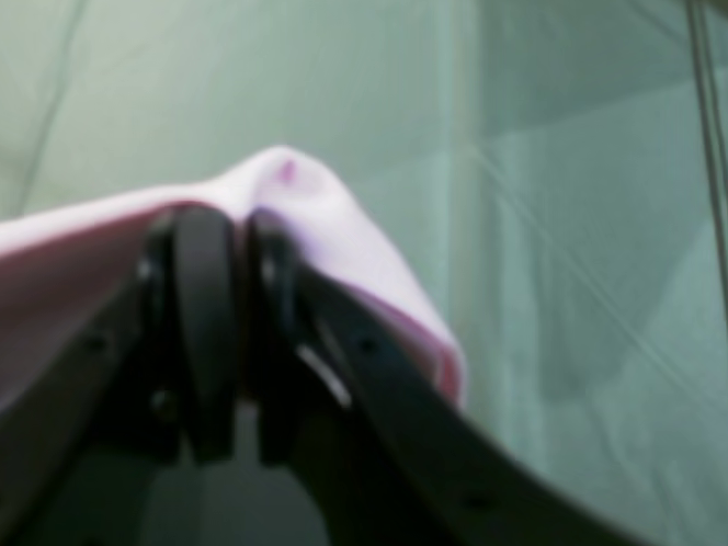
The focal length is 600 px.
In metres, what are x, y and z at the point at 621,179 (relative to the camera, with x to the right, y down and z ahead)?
(0.134, -0.050, 0.361)

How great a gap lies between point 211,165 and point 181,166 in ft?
0.055

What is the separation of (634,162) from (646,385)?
0.124 metres

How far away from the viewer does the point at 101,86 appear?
339 millimetres

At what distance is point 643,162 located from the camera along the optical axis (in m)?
0.367

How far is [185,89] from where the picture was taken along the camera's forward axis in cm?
34.6

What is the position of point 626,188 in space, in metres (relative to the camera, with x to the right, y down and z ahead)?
(0.135, -0.045, 0.359)

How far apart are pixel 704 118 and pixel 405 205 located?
0.178m

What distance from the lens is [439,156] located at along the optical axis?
352 millimetres

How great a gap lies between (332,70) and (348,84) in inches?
0.53

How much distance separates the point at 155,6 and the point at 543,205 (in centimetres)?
26.2

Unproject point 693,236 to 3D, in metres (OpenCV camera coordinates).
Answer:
(0.165, -0.018, 0.353)

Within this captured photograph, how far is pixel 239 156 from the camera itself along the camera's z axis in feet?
1.090

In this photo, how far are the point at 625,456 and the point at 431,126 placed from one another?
7.64 inches

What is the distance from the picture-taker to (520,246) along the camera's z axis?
1.109 ft

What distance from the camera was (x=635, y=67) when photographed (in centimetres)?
39.3

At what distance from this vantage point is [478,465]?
0.215 ft

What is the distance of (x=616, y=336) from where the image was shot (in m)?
0.325
